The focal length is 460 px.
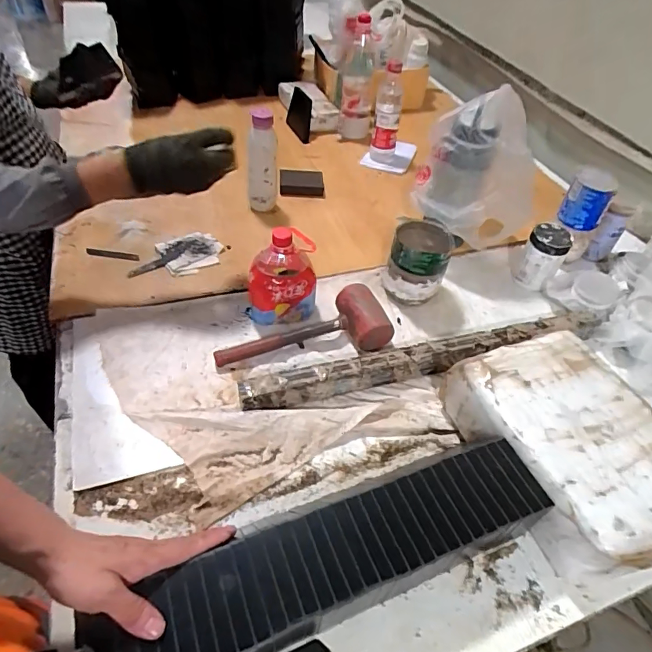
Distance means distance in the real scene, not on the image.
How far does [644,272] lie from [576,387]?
0.353 m

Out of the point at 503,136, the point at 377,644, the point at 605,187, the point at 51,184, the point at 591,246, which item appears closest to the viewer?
the point at 377,644

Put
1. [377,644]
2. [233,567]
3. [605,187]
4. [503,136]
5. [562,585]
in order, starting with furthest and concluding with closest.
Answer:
[605,187]
[503,136]
[562,585]
[377,644]
[233,567]

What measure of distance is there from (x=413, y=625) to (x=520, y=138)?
69.9 cm

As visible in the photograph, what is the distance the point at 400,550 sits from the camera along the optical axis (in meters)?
0.445

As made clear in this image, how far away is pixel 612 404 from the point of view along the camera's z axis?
0.559 meters

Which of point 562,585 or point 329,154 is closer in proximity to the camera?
point 562,585

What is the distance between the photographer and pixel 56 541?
38.5 cm

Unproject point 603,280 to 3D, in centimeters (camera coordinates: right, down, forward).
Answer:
(49.0, -8.0, 80.5)

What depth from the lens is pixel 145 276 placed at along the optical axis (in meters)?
0.792

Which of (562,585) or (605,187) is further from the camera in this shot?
(605,187)

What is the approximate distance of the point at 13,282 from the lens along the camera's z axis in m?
0.851

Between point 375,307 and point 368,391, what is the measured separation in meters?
0.134

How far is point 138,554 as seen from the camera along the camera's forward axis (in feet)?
1.304

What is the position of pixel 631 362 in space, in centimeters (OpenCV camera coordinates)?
(49.8, 6.0, 74.4)

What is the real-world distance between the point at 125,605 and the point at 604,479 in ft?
1.588

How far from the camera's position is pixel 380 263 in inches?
33.94

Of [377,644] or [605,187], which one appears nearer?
[377,644]

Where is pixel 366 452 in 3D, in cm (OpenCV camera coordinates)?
(5.5, 17.2, 61.7)

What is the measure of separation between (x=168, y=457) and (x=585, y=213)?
2.610 feet

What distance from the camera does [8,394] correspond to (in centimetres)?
151.7

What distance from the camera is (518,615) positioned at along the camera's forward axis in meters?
0.497

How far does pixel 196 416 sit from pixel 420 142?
0.914 metres
